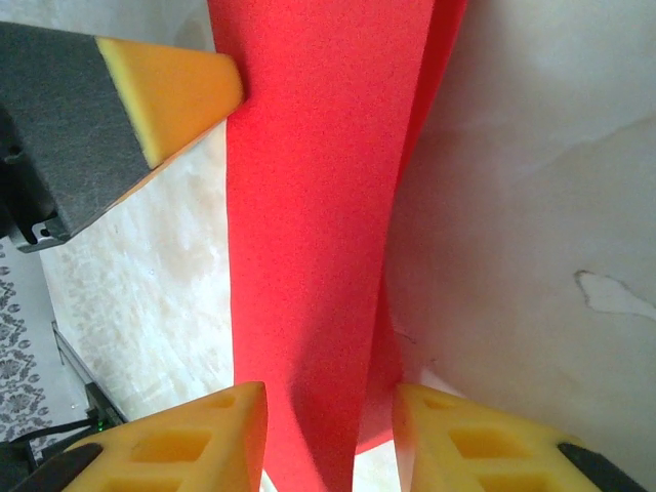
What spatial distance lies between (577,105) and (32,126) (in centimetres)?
12.9

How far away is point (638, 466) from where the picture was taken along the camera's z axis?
7.4 centimetres

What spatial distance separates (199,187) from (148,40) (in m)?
0.070

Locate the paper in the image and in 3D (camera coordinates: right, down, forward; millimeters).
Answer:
(318, 205), at (-3, -13, 114)

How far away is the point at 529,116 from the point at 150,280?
232 mm

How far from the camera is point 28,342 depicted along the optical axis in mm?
611

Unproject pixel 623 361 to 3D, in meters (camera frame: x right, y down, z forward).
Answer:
(0.053, 0.020, 0.072)

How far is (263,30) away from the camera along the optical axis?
0.386 feet

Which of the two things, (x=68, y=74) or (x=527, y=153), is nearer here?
(x=527, y=153)

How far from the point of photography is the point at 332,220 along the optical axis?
0.110 metres

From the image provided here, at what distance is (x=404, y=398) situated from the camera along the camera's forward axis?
0.271 ft

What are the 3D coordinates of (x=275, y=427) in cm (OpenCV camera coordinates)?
(-1.8, 6.1, 13.8)

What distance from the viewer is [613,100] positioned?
65mm

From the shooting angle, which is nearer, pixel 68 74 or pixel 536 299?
pixel 536 299

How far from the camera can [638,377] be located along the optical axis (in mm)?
71

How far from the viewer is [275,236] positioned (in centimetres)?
13.3

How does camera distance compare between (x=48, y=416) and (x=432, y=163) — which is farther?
(x=48, y=416)

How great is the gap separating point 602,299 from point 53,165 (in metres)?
0.137
